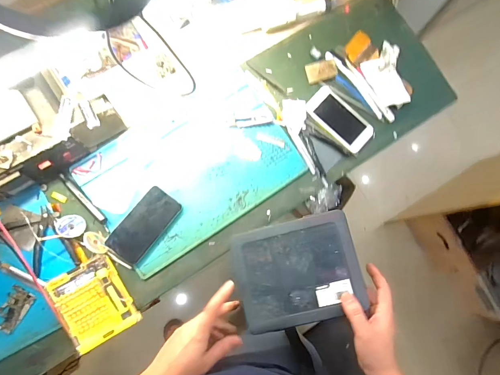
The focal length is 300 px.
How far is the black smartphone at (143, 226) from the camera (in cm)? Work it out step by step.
Opposite edges: (170, 196), (116, 257)
Actual span across the view: about 15.0 cm
Apparent span = sqrt((170 - 116)^2 + (257 - 196)^2) = 81 px
Distance = focal length * actual span / apparent span = 300 * 15.0 / 81 = 55.6 cm
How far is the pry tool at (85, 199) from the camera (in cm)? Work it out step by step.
Opposite edges: (61, 174), (105, 223)
Actual span across the view: about 12.1 cm
Apparent span = sqrt((105 - 61)^2 + (223 - 174)^2) = 66 px
Distance = focal length * actual span / apparent span = 300 * 12.1 / 66 = 55.0 cm
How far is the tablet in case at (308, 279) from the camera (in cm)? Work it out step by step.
Opposite edges: (236, 285), (357, 258)
Actual span across the view: about 19.4 cm
Apparent span = sqrt((357 - 236)^2 + (285 - 258)^2) = 124 px
Distance = focal length * actual span / apparent span = 300 * 19.4 / 124 = 46.9 cm
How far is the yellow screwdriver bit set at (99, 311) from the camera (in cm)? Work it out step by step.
Opposite edges: (74, 268), (112, 337)
Actual span across the view: about 13.6 cm
Apparent span = sqrt((112 - 74)^2 + (337 - 268)^2) = 79 px
Distance = focal length * actual span / apparent span = 300 * 13.6 / 79 = 51.6 cm
